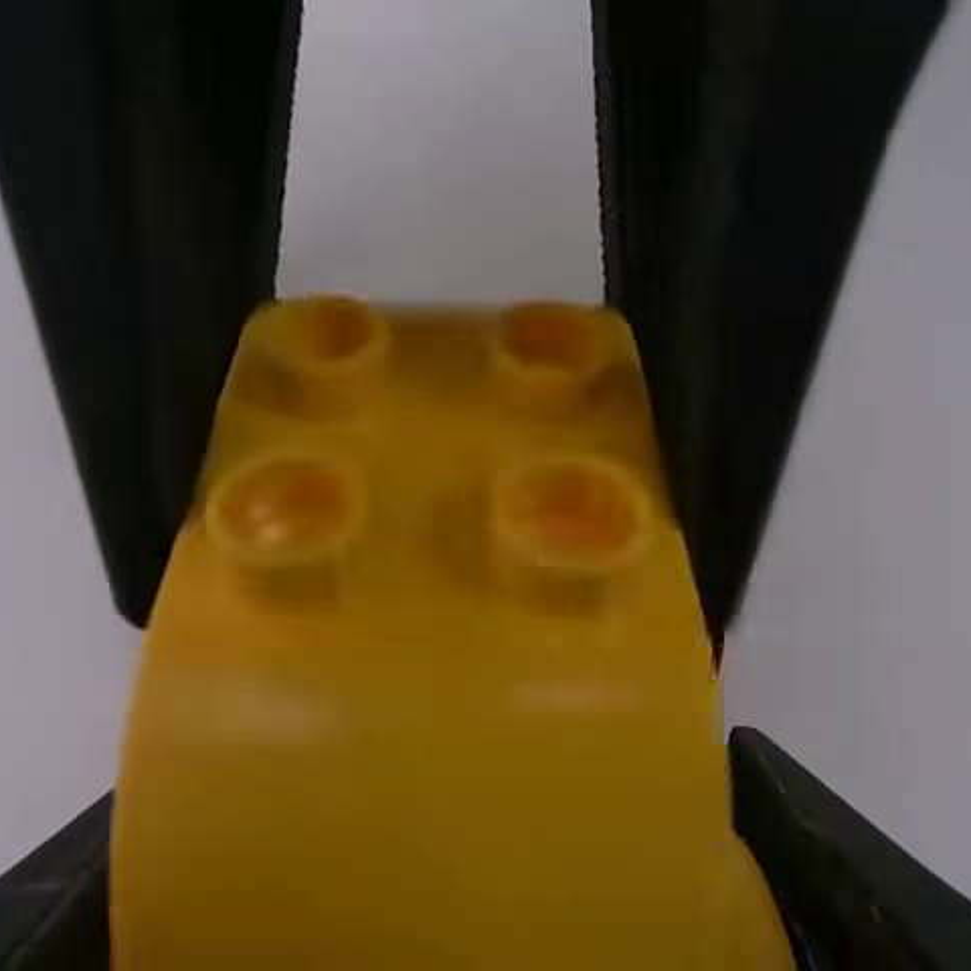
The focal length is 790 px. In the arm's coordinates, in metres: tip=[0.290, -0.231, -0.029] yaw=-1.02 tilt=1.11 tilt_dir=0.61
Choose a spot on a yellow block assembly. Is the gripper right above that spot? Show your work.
Yellow block assembly: pixel (444, 791)
Spot straight below the gripper: (454, 779)
Offset right in the picture ~ 0.004 m
Offset up in the picture ~ -0.014 m
Picture right, in the arm's axes = (cos(yaw), sin(yaw)) = (cos(-1.02), sin(-1.02)) = (0.523, -0.852)
Picture up, in the arm's axes = (-sin(yaw), cos(yaw)) = (0.852, 0.523)
Move = offset right * picture right + offset up * picture up = 0.004 * (0.523, -0.852) + (-0.014) * (0.852, 0.523) = (-0.010, -0.011) m
New position = tip + move = (0.290, -0.231) + (-0.010, -0.011) = (0.280, -0.242) m
Distance to move = sqrt((-0.010)**2 + (-0.011)**2) = 0.015 m
Lined up (within 0.02 m)? 0.015 < 0.02, so yes
